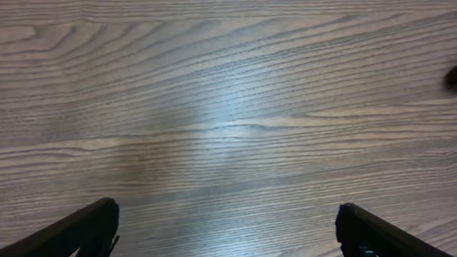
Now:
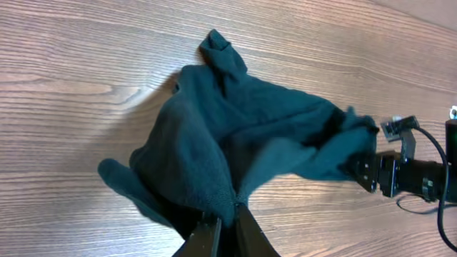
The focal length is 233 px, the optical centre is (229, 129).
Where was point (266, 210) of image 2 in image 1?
[293, 176]
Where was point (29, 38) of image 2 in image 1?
out of view
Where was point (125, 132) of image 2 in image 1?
[64, 87]
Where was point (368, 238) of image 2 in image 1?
out of view
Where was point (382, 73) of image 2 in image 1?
out of view
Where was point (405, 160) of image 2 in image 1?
out of view
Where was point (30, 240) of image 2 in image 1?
out of view
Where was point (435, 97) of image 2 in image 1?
out of view
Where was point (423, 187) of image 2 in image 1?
out of view
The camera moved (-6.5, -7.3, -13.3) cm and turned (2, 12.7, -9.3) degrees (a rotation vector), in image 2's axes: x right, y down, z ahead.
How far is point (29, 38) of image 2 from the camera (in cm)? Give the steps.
In image 1: out of view, so can't triangulate
Estimated depth ≈ 29.4 cm
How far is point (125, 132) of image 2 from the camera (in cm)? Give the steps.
In image 1: (64, 87)
Lens distortion: small
Corrected for the turn = (64, 87) rotated by (-2, -12.7, 9.3) degrees = (-16, 51)
Disparity in x = -16 - 125 = -141 px
Pixels from centre = -16 - 229 = -245 px
Depth = (focal length · move right - pixels from centre · move ahead) / disparity = (233 · (-6.5) - (-245) · (-13.3)) / (-141) = (-1514.5 - 3258.5) / (-141) = -4773 / (-141) = 33.9 cm
